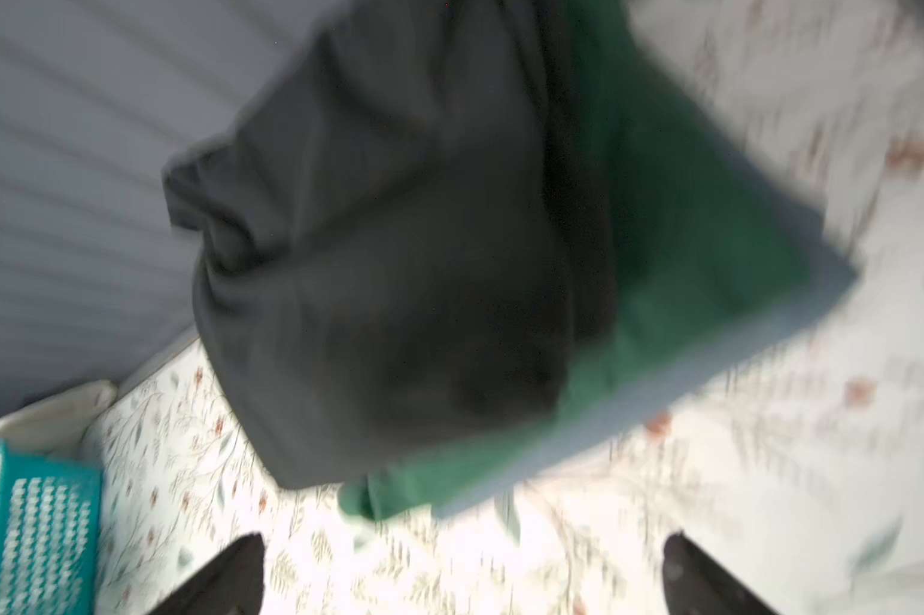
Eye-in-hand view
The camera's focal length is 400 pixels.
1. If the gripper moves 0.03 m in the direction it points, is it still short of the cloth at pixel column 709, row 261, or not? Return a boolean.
True
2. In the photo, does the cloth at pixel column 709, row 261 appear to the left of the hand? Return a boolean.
False
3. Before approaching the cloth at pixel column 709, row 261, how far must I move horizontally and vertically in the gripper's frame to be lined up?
Right: 0.083 m; up: 0.046 m
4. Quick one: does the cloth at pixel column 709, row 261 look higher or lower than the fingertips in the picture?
Higher
